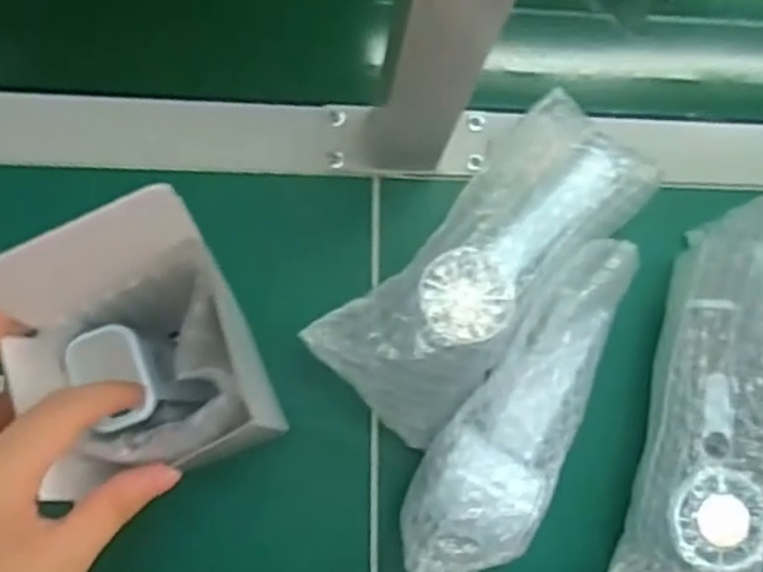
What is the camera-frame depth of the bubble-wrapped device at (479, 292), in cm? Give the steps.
Edge pixels: (607, 137), (358, 395)
True span parallel to the image plane ≈ 20.2 cm
Span in the image = √((607 − 358)² + (395 − 137)²) = 359 px
Focal length ≈ 830 px
Depth = focal length × true span / span in the image = 830 × 20.2 / 359 = 46.7 cm
